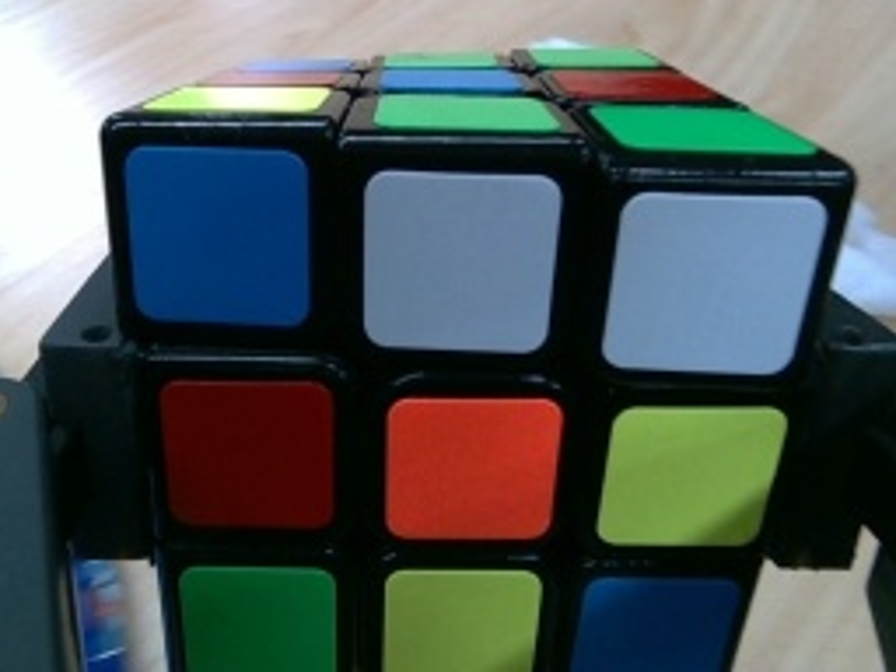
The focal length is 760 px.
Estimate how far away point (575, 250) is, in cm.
6.5
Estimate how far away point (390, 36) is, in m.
0.314
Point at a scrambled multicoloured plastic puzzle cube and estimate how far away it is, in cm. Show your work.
Position in the image: (474, 257)
Endpoints: (141, 360), (806, 360)
Size in the image = 806 - 141 = 665 px
True size: about 5.9 cm
Depth = focal length * true size / size in the image = 760 * 5.9 / 665 = 6.7 cm
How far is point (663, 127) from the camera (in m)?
0.070
